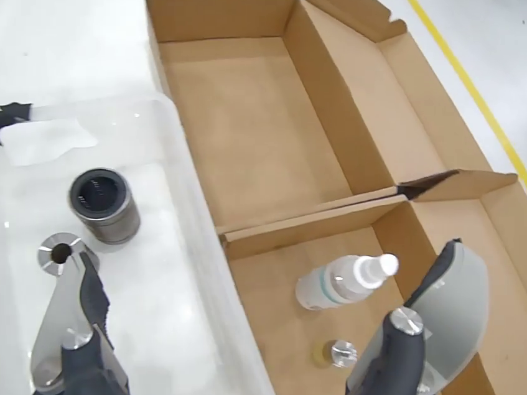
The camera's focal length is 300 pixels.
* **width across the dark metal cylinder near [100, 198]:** 5 cm
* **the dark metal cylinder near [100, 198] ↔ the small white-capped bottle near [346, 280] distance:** 23 cm
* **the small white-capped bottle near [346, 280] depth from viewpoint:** 23 cm
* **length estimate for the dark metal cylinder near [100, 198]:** 7 cm
